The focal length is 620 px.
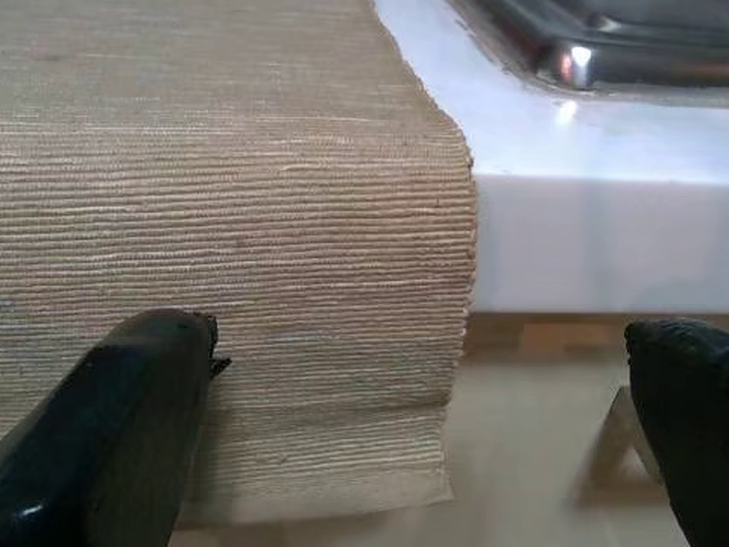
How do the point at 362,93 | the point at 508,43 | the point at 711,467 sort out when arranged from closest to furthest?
the point at 711,467
the point at 362,93
the point at 508,43

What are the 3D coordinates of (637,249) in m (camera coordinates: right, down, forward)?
(0.062, -0.005, 0.139)

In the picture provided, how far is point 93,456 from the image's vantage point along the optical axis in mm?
61

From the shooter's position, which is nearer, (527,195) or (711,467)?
(711,467)

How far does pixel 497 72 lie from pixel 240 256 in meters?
0.099

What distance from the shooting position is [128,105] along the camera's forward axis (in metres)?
0.131

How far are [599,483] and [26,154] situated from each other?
8.08 inches

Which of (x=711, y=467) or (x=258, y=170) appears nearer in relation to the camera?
(x=711, y=467)

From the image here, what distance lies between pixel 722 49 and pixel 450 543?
19.4 cm

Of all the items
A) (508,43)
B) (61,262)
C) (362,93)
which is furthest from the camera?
(508,43)

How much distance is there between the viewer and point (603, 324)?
6.51 inches

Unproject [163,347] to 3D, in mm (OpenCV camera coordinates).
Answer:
(-26, 10, 81)

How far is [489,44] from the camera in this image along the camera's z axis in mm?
194

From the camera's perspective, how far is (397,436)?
0.472ft

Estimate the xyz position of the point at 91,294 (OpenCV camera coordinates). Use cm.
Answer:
(-5.1, 0.4, 11.7)

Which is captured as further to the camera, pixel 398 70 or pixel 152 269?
pixel 398 70

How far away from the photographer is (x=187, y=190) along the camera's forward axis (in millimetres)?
113

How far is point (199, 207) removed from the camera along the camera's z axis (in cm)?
11.3

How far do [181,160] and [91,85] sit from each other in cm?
4.4

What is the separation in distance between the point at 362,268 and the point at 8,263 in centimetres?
6.5

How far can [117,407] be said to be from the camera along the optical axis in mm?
67

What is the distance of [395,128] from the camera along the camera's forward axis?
13.0 cm
